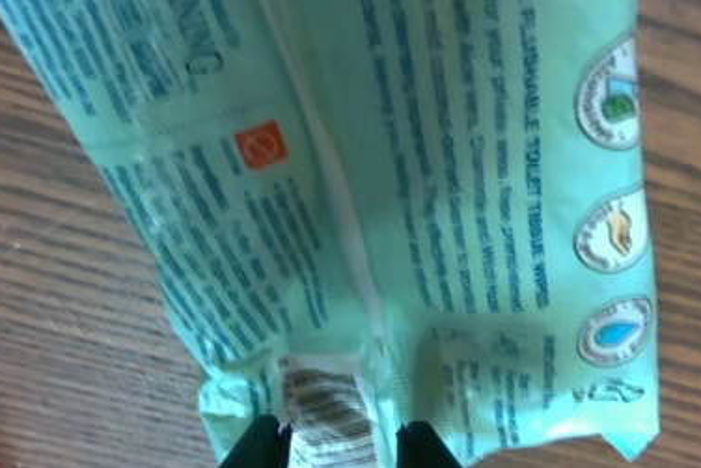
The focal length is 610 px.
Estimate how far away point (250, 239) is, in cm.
8.0
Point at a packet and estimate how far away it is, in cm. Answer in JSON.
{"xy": [336, 66], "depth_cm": 6.4}
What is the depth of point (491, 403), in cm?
9.7
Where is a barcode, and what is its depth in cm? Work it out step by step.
Location: (332, 452)
Edges: (294, 429), (372, 424)
Size in the image = √((372 - 294)² + (429 - 424)²) = 78 px
True size ≈ 1.4 cm
Depth = focal length × true size / size in the image = 610 × 1.4 / 78 = 10.9 cm
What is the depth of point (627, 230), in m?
0.074
